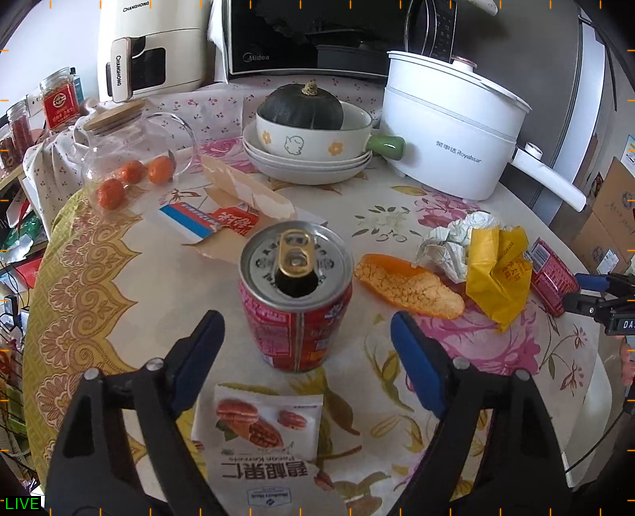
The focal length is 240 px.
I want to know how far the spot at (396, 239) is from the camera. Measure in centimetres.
approx. 23.3 centimetres
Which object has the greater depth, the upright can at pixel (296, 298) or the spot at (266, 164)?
the spot at (266, 164)
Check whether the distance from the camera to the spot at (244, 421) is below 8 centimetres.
no
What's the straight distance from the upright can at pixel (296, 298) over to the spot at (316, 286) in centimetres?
approx. 1.0 centimetres
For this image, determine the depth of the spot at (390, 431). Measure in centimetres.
approx. 11.5 centimetres
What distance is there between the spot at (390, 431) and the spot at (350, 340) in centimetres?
approx. 7.2 centimetres
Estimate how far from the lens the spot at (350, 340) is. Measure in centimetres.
approx. 16.1 centimetres
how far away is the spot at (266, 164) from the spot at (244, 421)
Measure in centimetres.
approx. 24.6 centimetres
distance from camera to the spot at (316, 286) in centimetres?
approx. 9.5 centimetres
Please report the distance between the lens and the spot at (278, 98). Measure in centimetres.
approx. 23.7 centimetres
